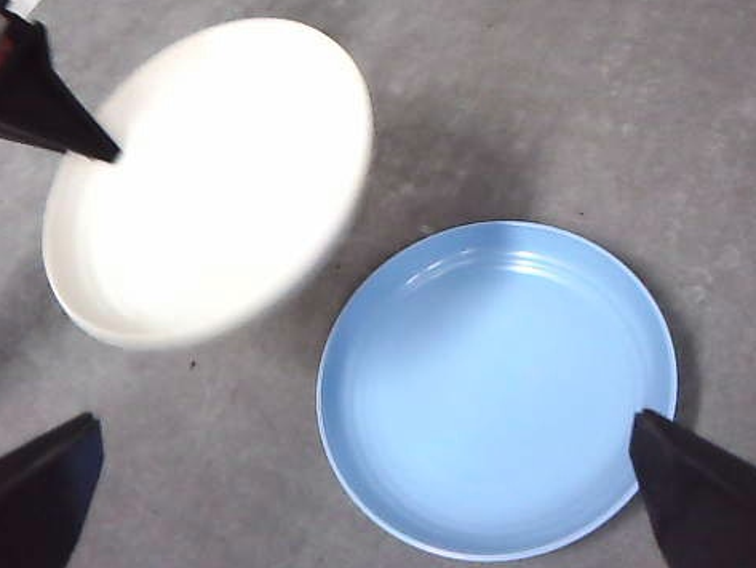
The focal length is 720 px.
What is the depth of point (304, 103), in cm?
39.0
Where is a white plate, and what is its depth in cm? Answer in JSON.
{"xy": [242, 128], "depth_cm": 41.0}
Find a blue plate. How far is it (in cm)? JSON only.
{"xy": [493, 360], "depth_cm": 42.1}
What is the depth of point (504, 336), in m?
0.426
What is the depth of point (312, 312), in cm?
48.8
